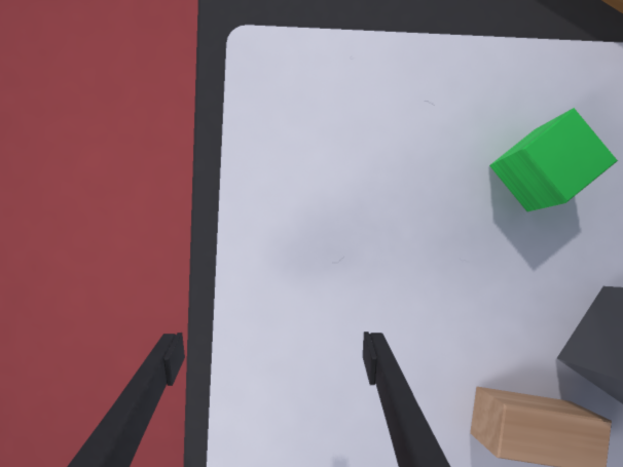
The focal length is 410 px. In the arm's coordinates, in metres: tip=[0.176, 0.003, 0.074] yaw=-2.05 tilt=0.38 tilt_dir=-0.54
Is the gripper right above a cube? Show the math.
Cube: at (553, 162)
Where the gripper would land: (277, 322)
Offset right in the picture ≈ 0.137 m
Offset up in the picture ≈ 0.083 m
Picture right, in the arm's axes = (cos(yaw), sin(yaw)) = (cos(-2.05), sin(-2.05)) = (-0.461, -0.887)
Picture up, in the arm's axes = (-sin(yaw), cos(yaw)) = (0.887, -0.461)
Move = offset right · picture right + offset up · picture up = 0.137 · (-0.461, -0.887) + 0.083 · (0.887, -0.461) = (0.010, -0.160) m
New position = tip + move = (0.176, 0.003) + (0.010, -0.160) = (0.186, -0.157) m
Length of the move = √(0.010² + (-0.160)²) = 0.160 m
Lined up (within 0.02 m)? 0.160 ≥ 0.02, so no
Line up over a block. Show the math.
Block: at (541, 430)
Where the gripper would land: (277, 322)
Offset right in the picture ≈ 0.129 m
Offset up in the picture ≈ -0.049 m
Picture right, in the arm's axes = (cos(yaw), sin(yaw)) = (cos(-2.05), sin(-2.05)) = (-0.461, -0.887)
Picture up, in the arm's axes = (-sin(yaw), cos(yaw)) = (0.887, -0.461)
Move = offset right · picture right + offset up · picture up = 0.129 · (-0.461, -0.887) + (-0.049) · (0.887, -0.461) = (-0.103, -0.092) m
New position = tip + move = (0.176, 0.003) + (-0.103, -0.092) = (0.073, -0.089) m
Length of the move = √((-0.103)² + (-0.092)²) = 0.138 m
Lined up to begin with (within 0.02 m)? 0.138 ≥ 0.02, so no
